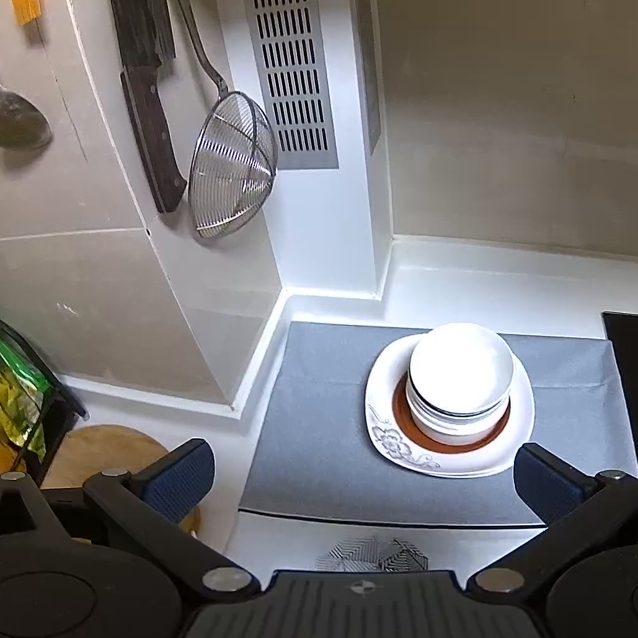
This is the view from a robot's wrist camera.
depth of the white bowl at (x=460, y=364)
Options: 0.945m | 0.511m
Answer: 0.511m
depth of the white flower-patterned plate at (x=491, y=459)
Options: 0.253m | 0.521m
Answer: 0.521m
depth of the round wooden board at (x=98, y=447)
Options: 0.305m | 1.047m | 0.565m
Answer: 0.565m
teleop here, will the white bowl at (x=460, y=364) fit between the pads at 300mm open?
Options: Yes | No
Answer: Yes
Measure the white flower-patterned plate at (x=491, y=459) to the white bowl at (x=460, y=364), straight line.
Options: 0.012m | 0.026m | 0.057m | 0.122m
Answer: 0.122m
